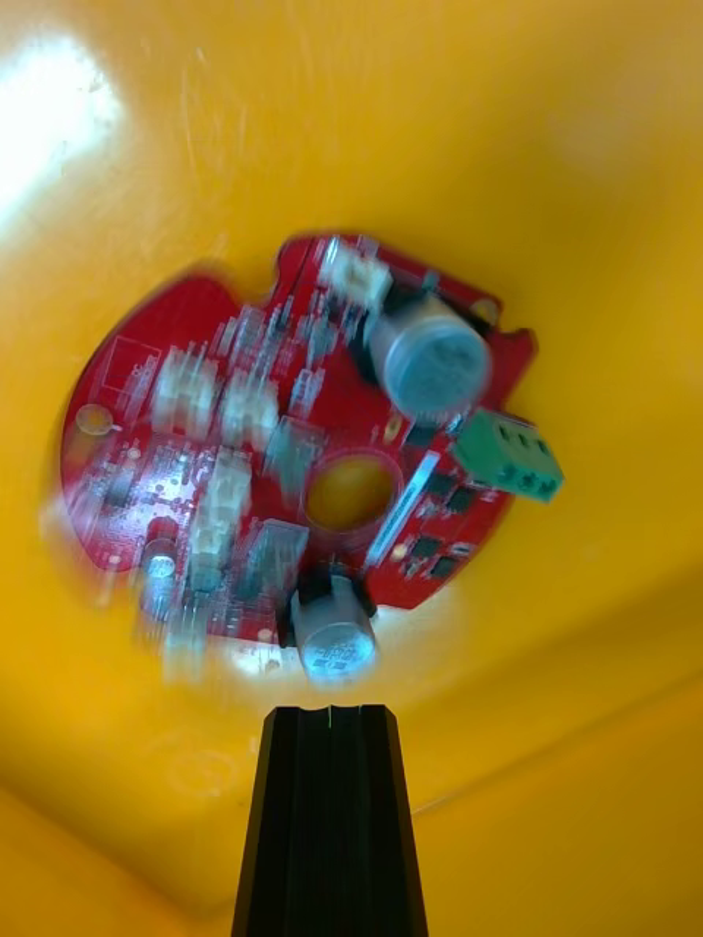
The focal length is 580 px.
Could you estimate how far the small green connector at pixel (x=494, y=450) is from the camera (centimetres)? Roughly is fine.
The small green connector at pixel (x=494, y=450) sits about 11 cm away.
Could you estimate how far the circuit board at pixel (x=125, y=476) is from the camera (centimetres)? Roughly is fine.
The circuit board at pixel (x=125, y=476) sits about 11 cm away.
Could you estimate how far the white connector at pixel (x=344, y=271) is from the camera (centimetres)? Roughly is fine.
The white connector at pixel (x=344, y=271) sits about 10 cm away.
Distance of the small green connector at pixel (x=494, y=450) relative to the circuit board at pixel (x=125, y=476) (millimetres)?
I'd say 70 mm.
